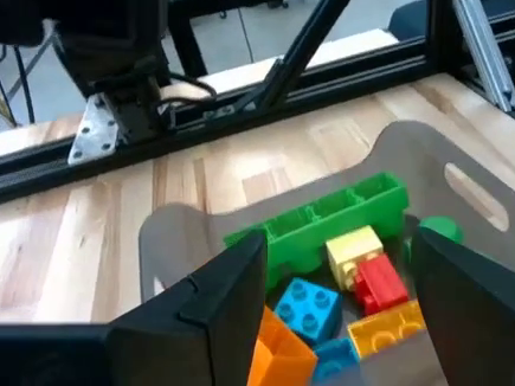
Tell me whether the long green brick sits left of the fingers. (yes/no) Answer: no
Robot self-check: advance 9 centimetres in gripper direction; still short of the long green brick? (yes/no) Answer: yes
